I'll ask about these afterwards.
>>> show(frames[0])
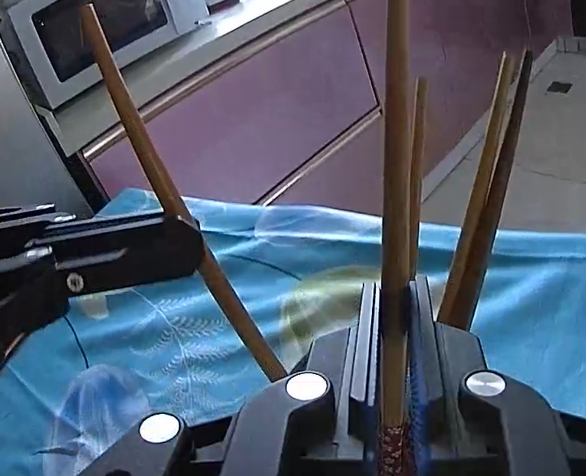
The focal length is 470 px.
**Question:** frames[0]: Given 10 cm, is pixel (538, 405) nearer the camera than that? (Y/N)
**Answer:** Y.

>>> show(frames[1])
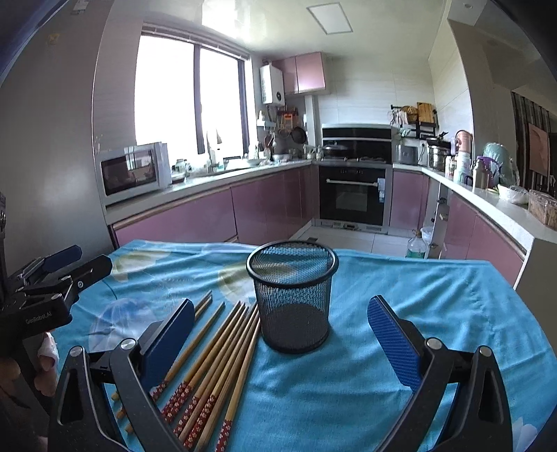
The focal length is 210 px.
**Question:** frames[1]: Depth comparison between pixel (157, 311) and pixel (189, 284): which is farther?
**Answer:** Pixel (189, 284).

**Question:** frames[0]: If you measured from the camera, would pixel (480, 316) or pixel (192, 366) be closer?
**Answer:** Pixel (480, 316).

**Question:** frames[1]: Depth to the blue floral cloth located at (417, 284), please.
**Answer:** 28.6 cm.

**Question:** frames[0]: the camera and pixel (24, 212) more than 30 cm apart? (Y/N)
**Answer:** N.

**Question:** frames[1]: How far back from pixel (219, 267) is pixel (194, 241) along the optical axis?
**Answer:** 63.0 cm.

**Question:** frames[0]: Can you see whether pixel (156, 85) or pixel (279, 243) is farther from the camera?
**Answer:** Pixel (156, 85).

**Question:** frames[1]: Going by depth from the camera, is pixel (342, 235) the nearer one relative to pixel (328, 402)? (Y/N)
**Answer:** N.

